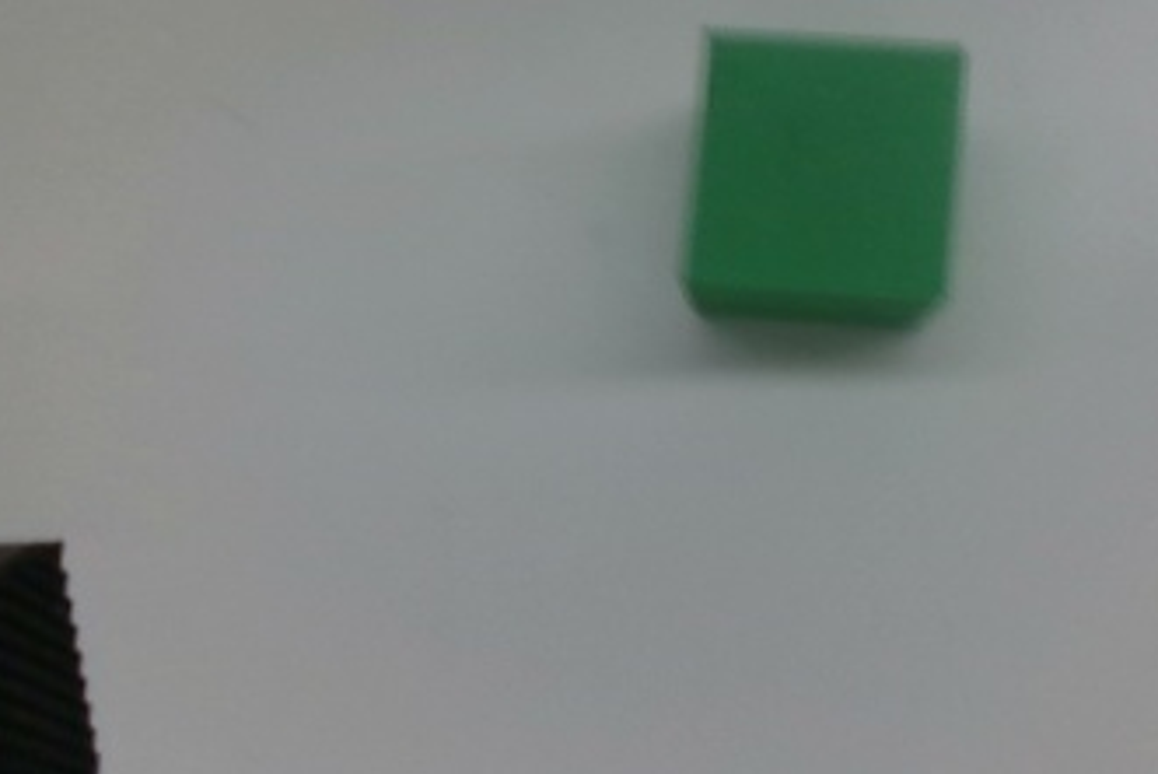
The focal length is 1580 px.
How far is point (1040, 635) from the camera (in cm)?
32.9
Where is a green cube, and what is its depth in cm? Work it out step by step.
Pixel: (827, 173)
Edge pixels: (695, 169), (956, 191)
Apparent span = √((956 − 695)² + (191 − 169)²) = 262 px
Actual span ≈ 4.9 cm
Depth = focal length × actual span / apparent span = 1580 × 4.9 / 262 = 29.5 cm
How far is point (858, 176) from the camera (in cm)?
29.4
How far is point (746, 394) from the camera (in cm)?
34.0
